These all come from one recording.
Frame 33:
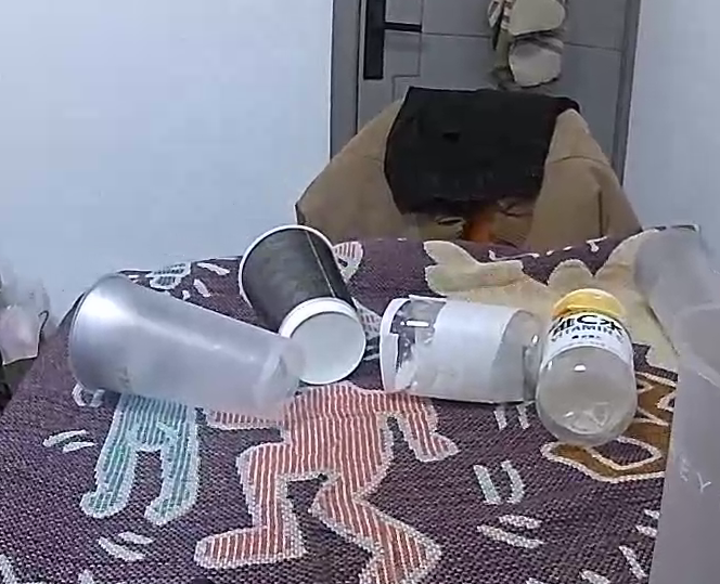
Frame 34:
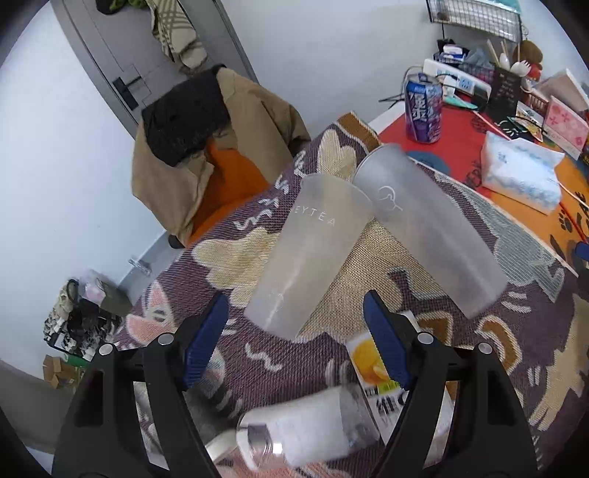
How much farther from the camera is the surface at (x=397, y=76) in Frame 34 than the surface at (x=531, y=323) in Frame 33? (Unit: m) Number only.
0.219
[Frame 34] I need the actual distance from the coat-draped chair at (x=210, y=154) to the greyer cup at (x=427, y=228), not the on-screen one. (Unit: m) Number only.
0.662
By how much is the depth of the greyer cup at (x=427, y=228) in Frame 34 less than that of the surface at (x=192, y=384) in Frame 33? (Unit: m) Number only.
0.252
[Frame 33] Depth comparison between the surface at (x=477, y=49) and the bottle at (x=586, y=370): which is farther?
surface at (x=477, y=49)
